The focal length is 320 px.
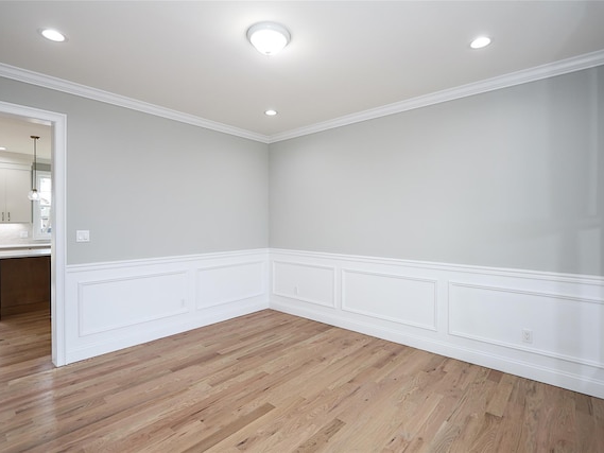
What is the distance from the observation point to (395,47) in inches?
97.9

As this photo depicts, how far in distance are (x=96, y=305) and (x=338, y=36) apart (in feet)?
11.2

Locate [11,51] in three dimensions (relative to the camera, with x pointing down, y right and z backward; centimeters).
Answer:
(-138, -229, -252)

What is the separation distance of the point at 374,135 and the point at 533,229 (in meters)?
1.95

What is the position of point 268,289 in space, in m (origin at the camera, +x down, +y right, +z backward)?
(1.00, -0.55, -5.16)

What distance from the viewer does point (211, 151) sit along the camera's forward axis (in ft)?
14.4

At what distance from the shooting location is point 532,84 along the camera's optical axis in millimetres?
2899

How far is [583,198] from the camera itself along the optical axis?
266 cm

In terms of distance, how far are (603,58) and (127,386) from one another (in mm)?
4703

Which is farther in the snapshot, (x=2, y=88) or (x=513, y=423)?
(x=2, y=88)

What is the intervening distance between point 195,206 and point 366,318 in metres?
2.63

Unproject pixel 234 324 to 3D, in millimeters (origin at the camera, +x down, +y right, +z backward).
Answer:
(1324, -923, -4367)

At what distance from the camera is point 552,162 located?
280 cm

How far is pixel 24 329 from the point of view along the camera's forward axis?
4.16 m

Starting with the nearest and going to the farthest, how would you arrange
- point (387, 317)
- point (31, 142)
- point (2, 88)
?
point (2, 88)
point (387, 317)
point (31, 142)

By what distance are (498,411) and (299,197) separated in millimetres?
3311

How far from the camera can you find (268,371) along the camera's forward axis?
3009mm

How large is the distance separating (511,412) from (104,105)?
4.61 m

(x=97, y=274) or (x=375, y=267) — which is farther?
(x=375, y=267)

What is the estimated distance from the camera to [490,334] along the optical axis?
10.2ft

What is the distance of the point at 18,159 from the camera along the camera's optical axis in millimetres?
6408

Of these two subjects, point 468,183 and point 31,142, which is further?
point 31,142

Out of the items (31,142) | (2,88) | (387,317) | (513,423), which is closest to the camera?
(513,423)
